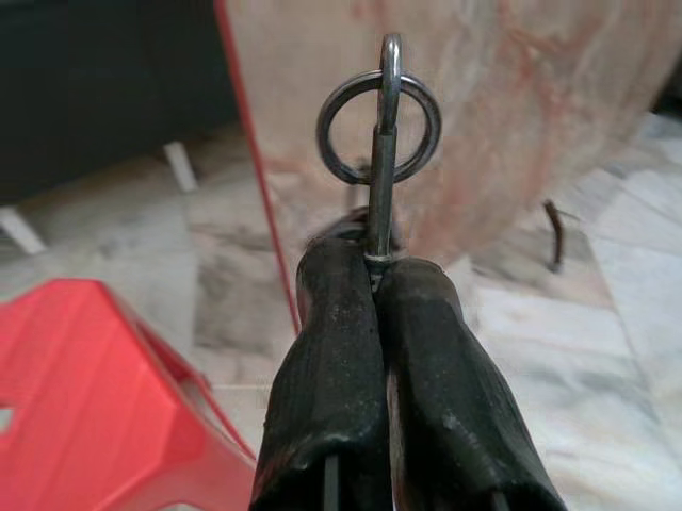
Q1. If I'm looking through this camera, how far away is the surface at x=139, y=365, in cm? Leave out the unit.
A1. 42.0

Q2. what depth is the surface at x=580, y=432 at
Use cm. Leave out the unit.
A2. 80.7

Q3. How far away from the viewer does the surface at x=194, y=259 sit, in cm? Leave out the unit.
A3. 101.7

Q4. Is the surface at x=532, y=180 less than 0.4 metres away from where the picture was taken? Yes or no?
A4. No

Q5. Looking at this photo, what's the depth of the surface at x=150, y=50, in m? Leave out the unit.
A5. 0.845

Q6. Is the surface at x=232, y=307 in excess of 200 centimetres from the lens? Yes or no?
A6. No

